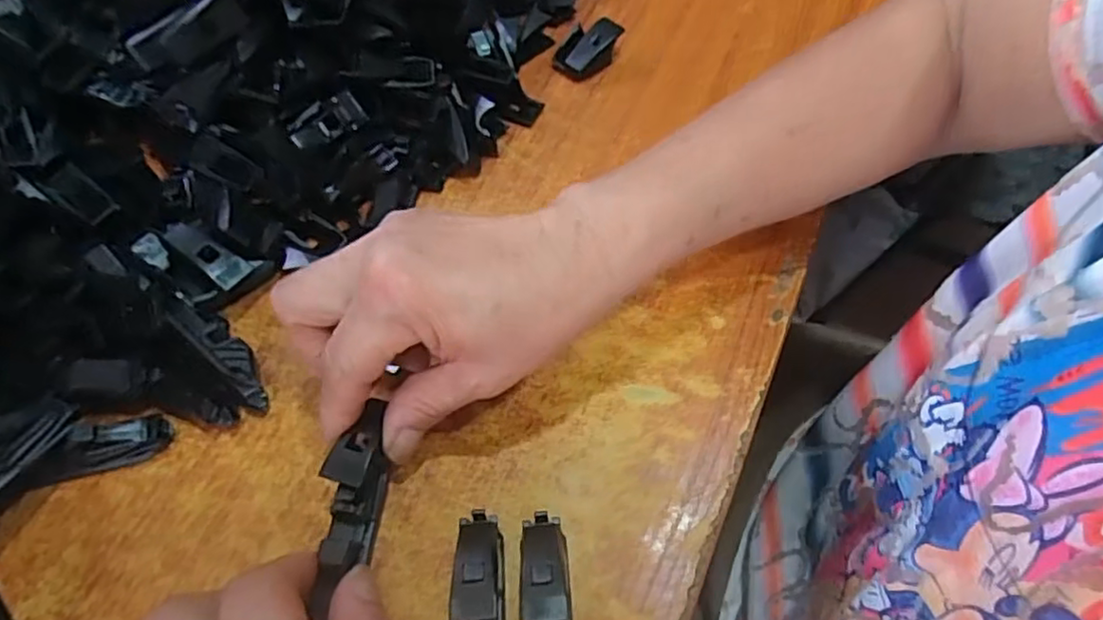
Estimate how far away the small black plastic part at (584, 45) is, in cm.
40.5
